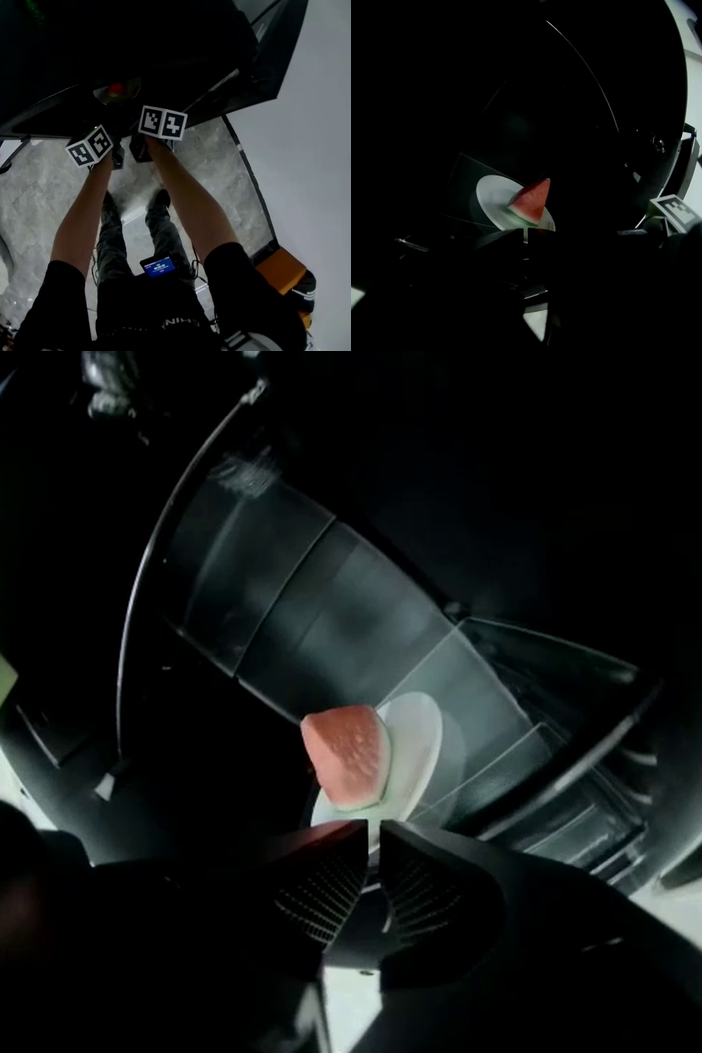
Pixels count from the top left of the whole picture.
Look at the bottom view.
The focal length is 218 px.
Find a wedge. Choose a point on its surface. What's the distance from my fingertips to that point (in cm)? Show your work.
Where the fingertips would meet: at (363, 817), depth: about 10.7 cm
Wedge: at (346, 752), depth: about 14.9 cm
Ahead = object depth - fingertip depth = 14.9 - 10.7 = 4.2 cm
Right of the fingertips: about -1.5 cm
Down from the fingertips: about -2.7 cm
Straight-line distance = sqrt(ahead^2 + right^2 + down^2) = sqrt(4.2^2 + (-1.5)^2 + (-2.7)^2) = 5.2 cm
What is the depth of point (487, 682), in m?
0.30
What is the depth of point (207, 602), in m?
0.25
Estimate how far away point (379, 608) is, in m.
0.26
